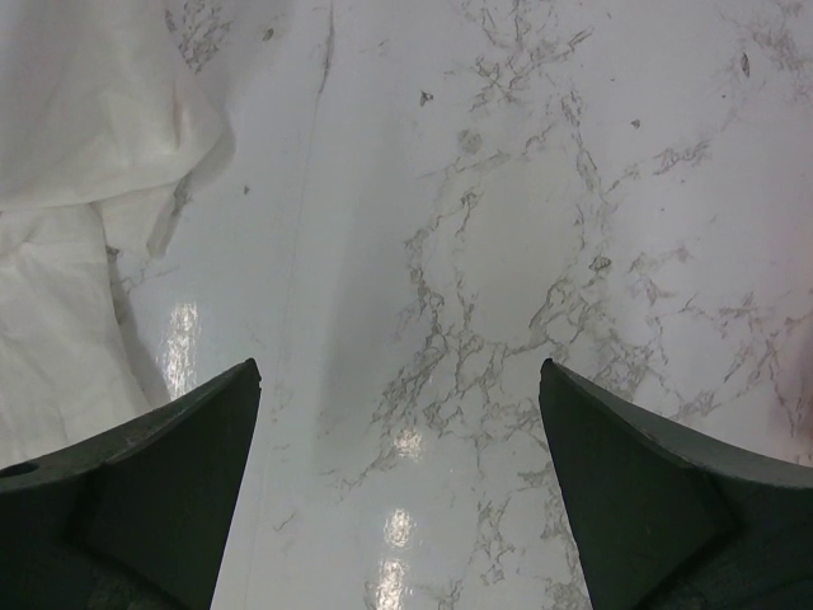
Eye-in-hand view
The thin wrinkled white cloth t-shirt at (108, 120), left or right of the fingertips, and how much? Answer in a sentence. The horizontal offset in the image from the tool tip to the thin wrinkled white cloth t-shirt is 13.7 cm left.
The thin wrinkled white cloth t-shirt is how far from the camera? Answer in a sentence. The thin wrinkled white cloth t-shirt lies at roughly 23.2 cm from the camera.
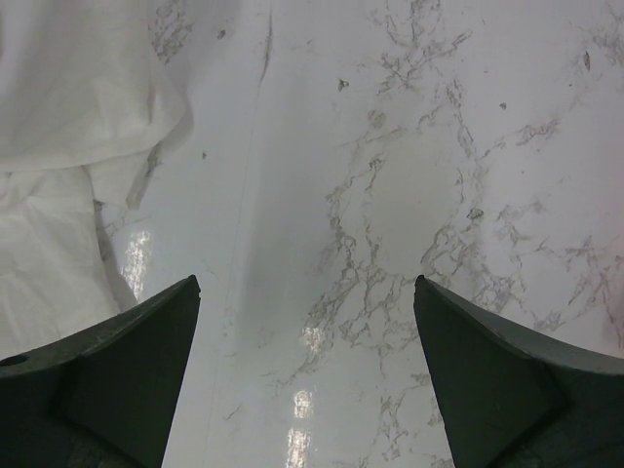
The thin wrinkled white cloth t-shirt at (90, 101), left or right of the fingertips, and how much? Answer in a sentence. The horizontal offset in the image from the tool tip to the thin wrinkled white cloth t-shirt is 13.0 cm left.
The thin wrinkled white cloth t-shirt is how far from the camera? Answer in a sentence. The thin wrinkled white cloth t-shirt lies at roughly 22.8 cm from the camera.
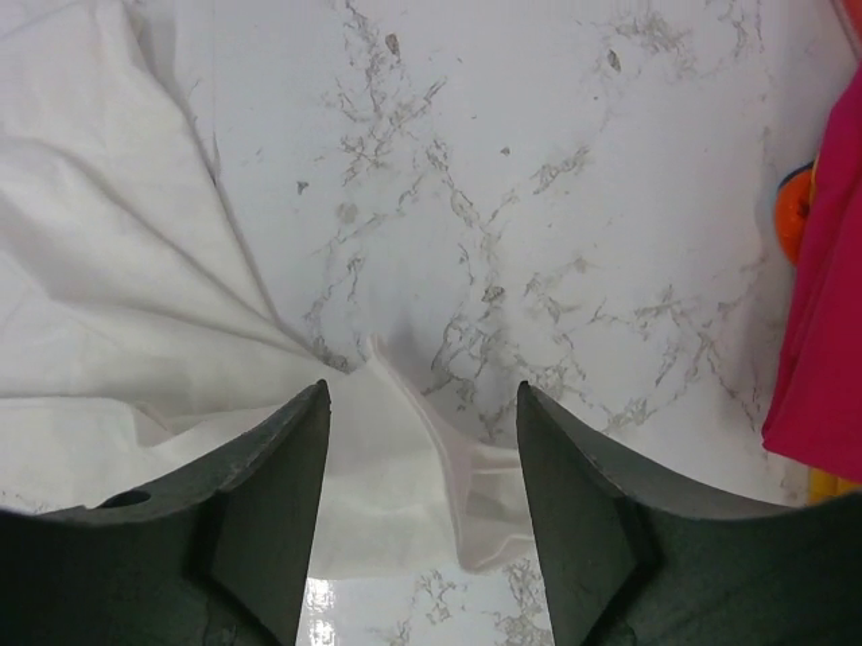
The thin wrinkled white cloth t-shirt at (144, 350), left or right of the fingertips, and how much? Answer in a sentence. The horizontal offset in the image from the tool tip to the thin wrinkled white cloth t-shirt is 16.3 cm left.
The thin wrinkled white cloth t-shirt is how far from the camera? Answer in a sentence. The thin wrinkled white cloth t-shirt lies at roughly 30.5 cm from the camera.
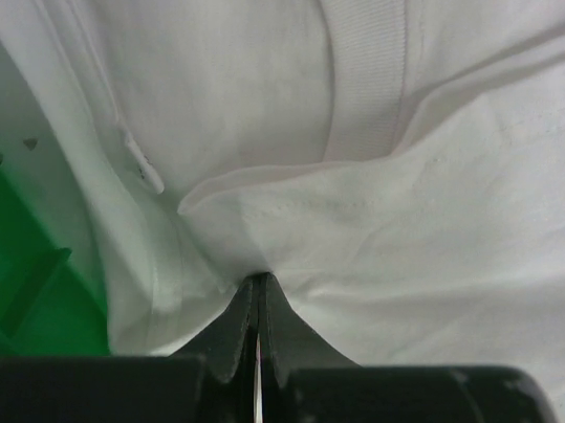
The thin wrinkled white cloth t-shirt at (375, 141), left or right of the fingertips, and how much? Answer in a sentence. The horizontal offset in the image from the tool tip to the thin wrinkled white cloth t-shirt is 3.7 cm right.
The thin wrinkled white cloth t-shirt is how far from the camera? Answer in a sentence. The thin wrinkled white cloth t-shirt lies at roughly 12.9 cm from the camera.
